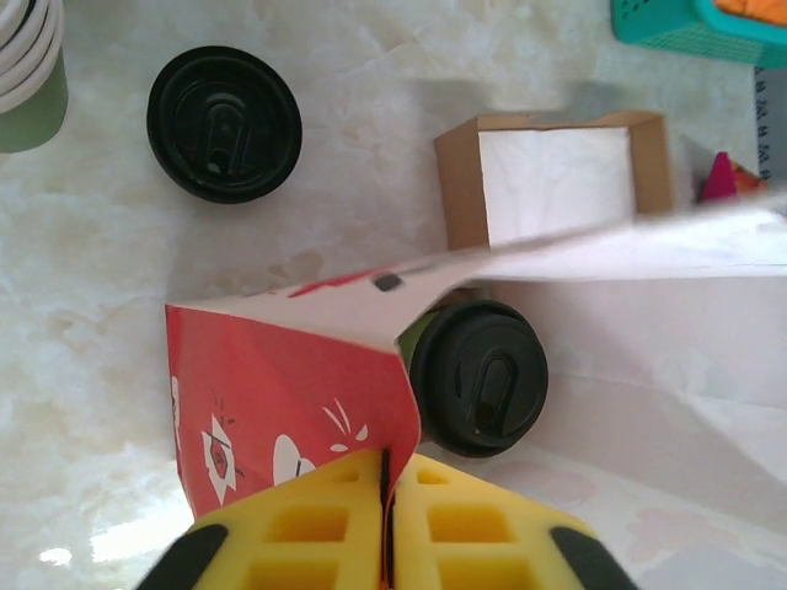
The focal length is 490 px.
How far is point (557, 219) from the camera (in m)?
0.433
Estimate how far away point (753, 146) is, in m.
0.582
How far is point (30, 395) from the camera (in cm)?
27.7
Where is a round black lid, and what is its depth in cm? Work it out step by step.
Location: (225, 134)
Opposite edges: (225, 47), (225, 203)
Apparent span = 203 − 47 = 156 px
Physical span ≈ 9.4 cm
Distance = focal length × physical span ÷ apparent span = 490 × 9.4 ÷ 156 = 29.5 cm
